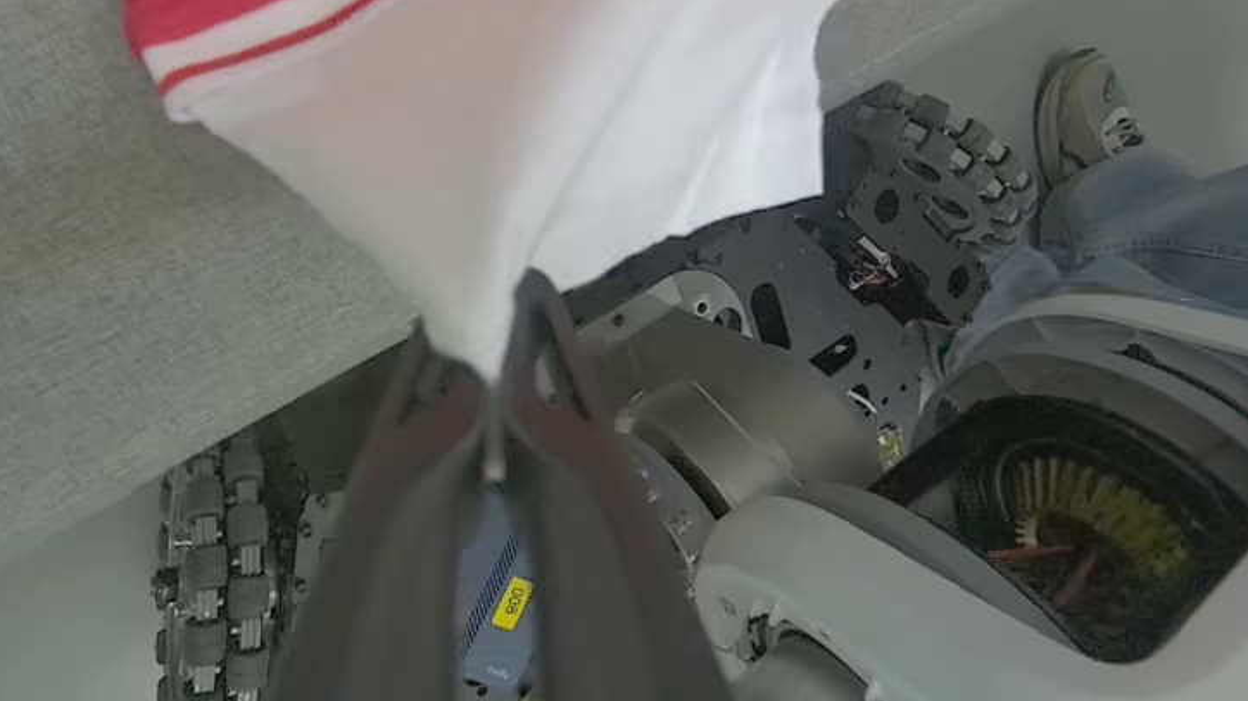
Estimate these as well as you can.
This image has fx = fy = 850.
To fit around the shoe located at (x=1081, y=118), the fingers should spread 10 centimeters.
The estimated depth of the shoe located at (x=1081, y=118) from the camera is 84 centimeters.
